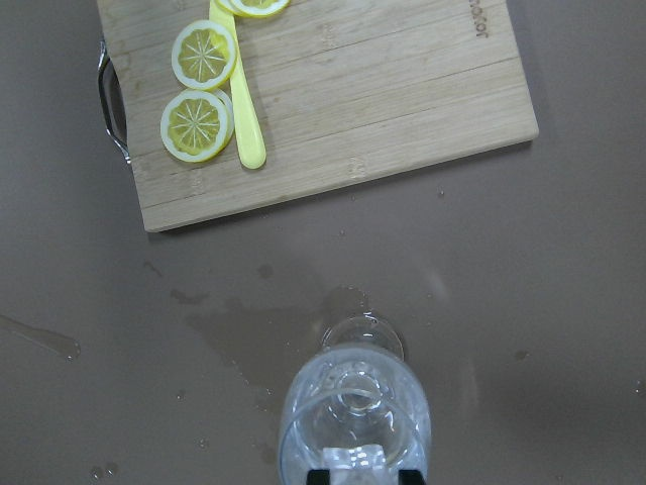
### Say which is more distant from the camera: point (297, 445) or point (467, 445).
[A] point (467, 445)
[B] point (297, 445)
[A]

### Compute the depth of point (143, 268) in camera coordinates.
[A] 16 inches
[B] 32 inches
[C] 8 inches
[A]

### Would point (5, 422) be more than 10 inches from the camera in this shot?
[A] No
[B] Yes
[B]

